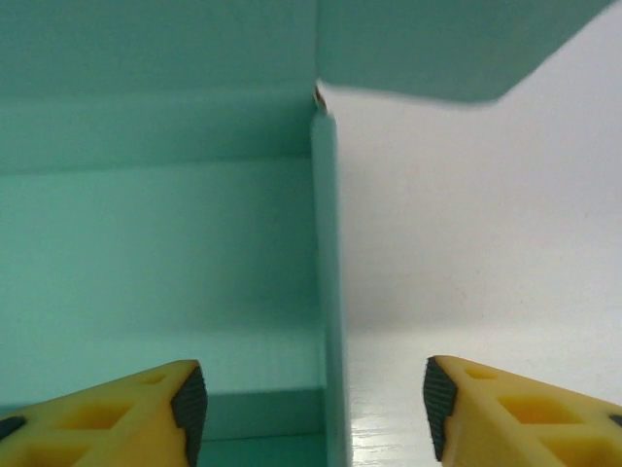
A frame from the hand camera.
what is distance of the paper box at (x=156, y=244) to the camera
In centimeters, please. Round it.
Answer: The depth is 14 cm.
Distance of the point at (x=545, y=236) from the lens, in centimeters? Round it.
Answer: I'd say 14 cm.
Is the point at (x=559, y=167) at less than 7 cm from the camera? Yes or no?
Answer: No.
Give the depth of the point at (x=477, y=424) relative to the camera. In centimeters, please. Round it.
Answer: 7 cm or so.
